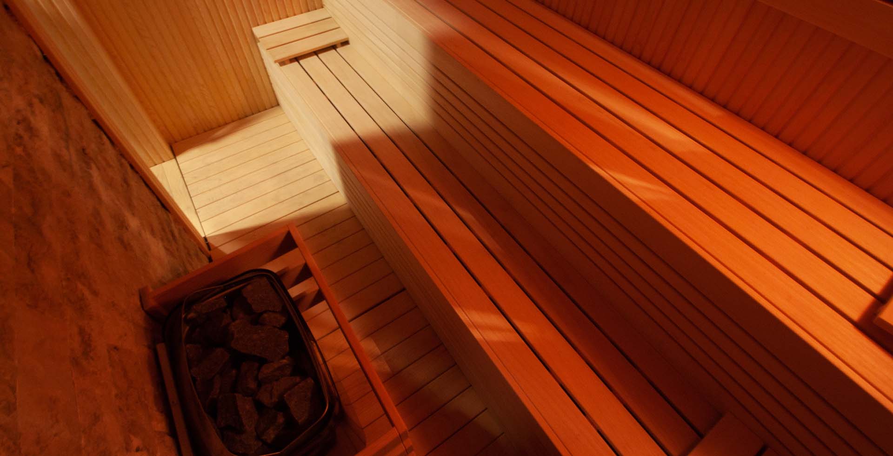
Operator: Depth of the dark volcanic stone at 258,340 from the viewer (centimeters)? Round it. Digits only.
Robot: 104
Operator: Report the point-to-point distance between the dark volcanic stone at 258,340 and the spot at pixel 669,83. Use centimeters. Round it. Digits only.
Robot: 102
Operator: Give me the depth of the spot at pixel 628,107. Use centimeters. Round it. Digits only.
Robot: 111
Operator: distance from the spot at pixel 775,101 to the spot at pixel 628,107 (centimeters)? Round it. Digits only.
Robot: 27
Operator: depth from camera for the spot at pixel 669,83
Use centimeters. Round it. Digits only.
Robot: 115
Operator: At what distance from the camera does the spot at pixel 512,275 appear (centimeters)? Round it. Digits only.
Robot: 118
